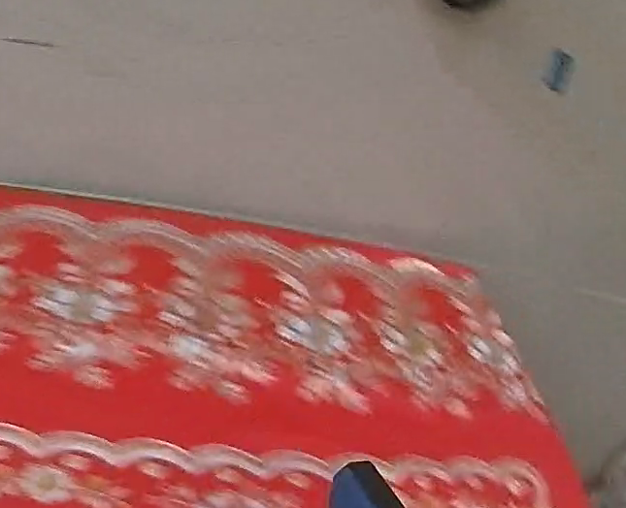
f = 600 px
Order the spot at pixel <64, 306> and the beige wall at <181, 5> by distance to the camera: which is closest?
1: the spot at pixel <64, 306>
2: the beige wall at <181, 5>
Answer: 1
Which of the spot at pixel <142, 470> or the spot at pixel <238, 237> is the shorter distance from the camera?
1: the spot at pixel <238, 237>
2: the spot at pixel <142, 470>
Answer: 2
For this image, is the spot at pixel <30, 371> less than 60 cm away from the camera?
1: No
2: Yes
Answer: 2
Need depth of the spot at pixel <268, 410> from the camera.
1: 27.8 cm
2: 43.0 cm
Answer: 2
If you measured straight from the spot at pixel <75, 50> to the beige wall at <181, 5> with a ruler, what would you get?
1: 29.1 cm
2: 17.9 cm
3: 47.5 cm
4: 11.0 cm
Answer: 4
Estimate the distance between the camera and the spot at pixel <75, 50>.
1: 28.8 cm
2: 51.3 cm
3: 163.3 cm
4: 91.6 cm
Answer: 2
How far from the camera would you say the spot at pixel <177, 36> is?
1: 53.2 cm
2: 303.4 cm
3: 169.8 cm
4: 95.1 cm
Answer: 1
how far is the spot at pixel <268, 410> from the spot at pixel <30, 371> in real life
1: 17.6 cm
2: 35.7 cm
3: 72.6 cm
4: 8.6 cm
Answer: 1
